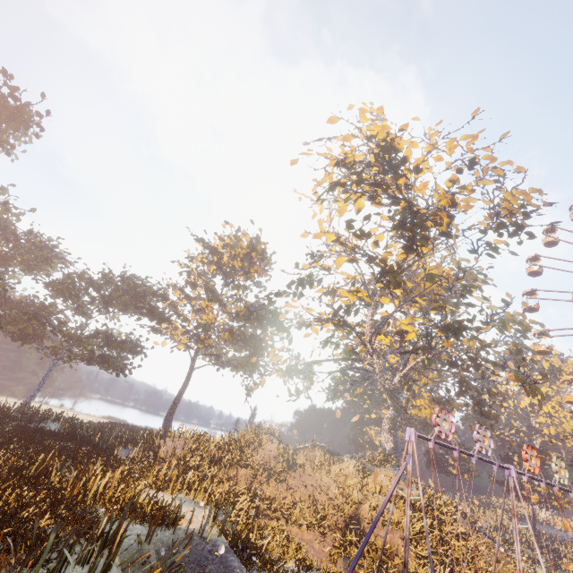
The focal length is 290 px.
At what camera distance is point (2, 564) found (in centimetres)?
595

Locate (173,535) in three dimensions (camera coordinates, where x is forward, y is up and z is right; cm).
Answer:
(966, -840, -382)

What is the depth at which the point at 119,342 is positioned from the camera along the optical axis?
1346 inches

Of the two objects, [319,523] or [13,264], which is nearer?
[319,523]

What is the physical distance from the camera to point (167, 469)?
19.0 metres

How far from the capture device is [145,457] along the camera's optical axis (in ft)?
64.7

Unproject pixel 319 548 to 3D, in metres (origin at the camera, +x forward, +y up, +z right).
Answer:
(15.88, -14.52, 1.81)

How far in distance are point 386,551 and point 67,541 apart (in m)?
15.8

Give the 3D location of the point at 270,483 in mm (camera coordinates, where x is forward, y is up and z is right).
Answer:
(20219, -13932, -1106)

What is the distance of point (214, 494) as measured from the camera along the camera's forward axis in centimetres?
1508

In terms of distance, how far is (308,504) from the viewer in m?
18.7

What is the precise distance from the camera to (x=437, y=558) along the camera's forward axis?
14969mm

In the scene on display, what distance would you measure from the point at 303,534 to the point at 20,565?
599 inches

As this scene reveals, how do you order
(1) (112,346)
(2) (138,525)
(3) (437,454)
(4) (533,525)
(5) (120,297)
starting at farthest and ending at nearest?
(3) (437,454) > (4) (533,525) > (5) (120,297) > (1) (112,346) > (2) (138,525)

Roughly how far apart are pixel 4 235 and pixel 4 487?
3873 centimetres

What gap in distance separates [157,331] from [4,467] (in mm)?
30217

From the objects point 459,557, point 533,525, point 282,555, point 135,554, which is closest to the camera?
point 135,554

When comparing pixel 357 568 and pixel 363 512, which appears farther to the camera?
pixel 363 512

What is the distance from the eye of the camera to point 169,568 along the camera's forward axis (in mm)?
8906

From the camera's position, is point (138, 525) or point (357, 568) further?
point (357, 568)

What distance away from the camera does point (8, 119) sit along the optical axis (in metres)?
28.3

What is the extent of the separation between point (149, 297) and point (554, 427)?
8890 centimetres

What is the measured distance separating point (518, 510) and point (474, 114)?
6908 centimetres
